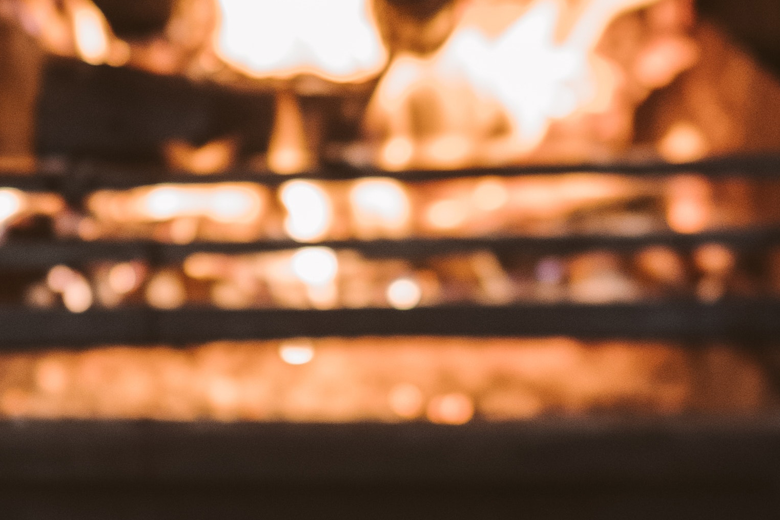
Prompt: Can you tell if the metal grate bar located at (362,246) is more than 60 centimetres away from the camera? (Y/N)
Response: Y

Prompt: Can you tell if the surface at (67,125) is more than 70 centimetres away from the camera? (Y/N)
Response: Y

Prompt: Can you tell if the burning log located at (142,113) is more than 90 centimetres away from the camera? (Y/N)
Response: Y

